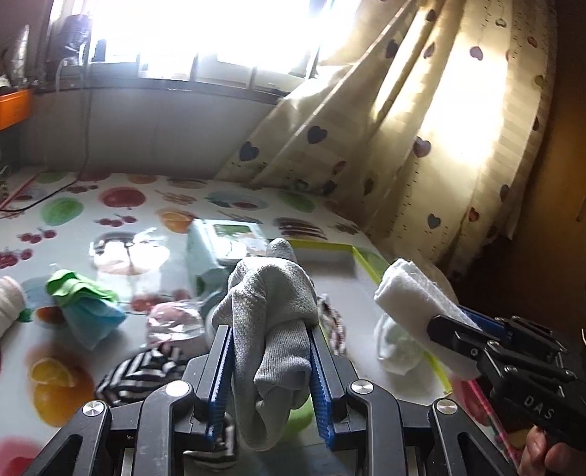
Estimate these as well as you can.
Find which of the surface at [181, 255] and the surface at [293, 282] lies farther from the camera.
The surface at [181, 255].
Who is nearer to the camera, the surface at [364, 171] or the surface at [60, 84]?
The surface at [60, 84].
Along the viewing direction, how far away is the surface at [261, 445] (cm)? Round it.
Approximately 9 cm.
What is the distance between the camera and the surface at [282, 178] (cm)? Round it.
Approximately 68 cm.
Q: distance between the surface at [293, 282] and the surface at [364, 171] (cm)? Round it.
Approximately 72 cm.
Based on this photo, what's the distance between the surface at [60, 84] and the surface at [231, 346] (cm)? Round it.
Approximately 76 cm.
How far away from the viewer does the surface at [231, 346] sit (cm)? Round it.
Approximately 10 cm.
